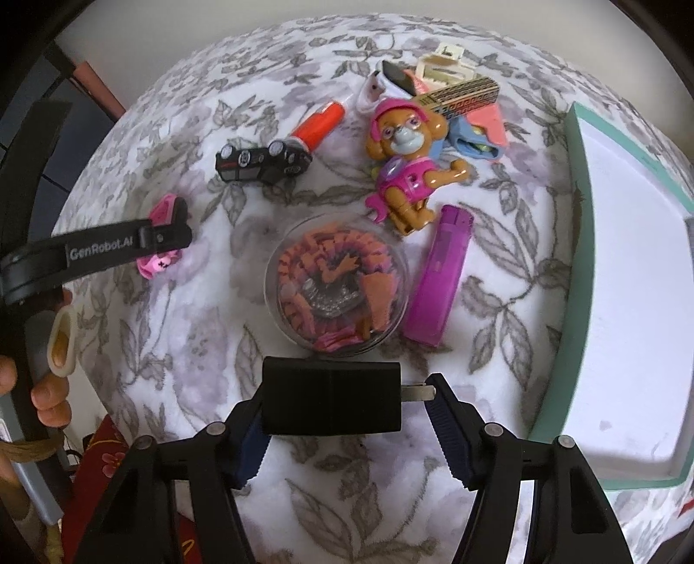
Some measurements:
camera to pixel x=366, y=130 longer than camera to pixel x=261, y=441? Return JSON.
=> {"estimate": true}
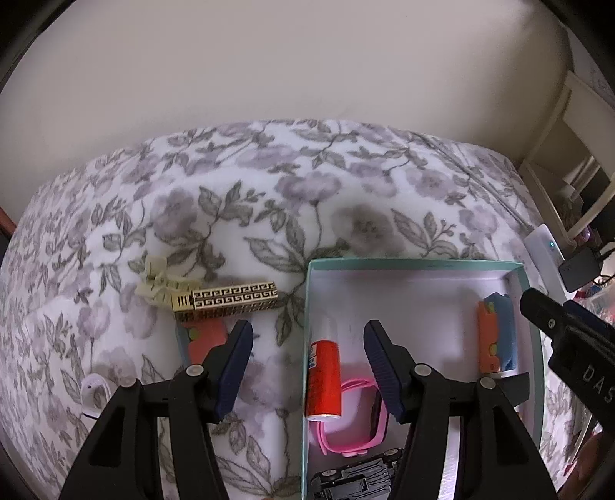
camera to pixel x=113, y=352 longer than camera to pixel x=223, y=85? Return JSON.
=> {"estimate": false}
